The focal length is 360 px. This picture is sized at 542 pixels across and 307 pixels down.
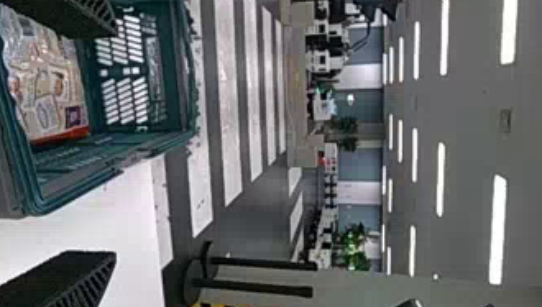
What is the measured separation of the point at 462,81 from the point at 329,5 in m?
5.220

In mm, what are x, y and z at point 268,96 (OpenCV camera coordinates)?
(-43, -838, 5175)

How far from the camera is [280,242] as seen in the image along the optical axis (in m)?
6.109

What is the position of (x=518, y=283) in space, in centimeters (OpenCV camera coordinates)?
(229.7, 121.0, 344.2)

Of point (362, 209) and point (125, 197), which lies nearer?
point (125, 197)

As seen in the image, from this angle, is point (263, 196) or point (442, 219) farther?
point (442, 219)

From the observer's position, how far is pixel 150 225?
68.0cm

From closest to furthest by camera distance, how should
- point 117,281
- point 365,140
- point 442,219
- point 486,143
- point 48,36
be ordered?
point 48,36
point 117,281
point 486,143
point 442,219
point 365,140

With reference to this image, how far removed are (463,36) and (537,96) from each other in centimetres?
223.8

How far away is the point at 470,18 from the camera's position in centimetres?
469.0

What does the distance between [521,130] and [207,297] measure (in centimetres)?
316.3

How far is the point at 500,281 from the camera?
12.586 feet

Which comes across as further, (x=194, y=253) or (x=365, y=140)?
(x=365, y=140)

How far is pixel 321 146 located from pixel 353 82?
463.9 cm

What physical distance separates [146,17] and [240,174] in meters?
3.389

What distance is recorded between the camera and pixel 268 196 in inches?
205.69

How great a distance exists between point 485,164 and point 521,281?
135.0cm

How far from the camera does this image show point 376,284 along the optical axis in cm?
288.2

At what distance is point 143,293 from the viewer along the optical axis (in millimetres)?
659

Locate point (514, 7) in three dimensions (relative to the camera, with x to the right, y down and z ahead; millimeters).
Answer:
(2329, -1403, 3465)

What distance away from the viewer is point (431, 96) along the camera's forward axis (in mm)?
6890

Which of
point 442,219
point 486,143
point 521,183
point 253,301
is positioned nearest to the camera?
point 253,301

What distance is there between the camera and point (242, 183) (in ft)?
12.844
